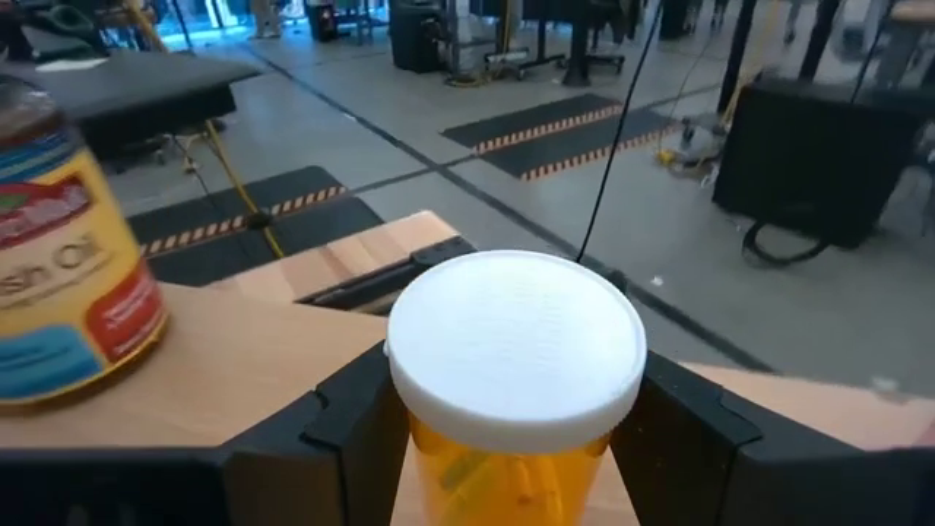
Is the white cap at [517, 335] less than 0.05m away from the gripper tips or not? yes
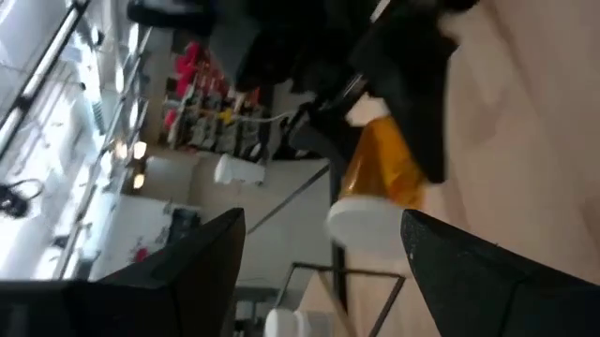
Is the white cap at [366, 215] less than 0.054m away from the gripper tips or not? yes
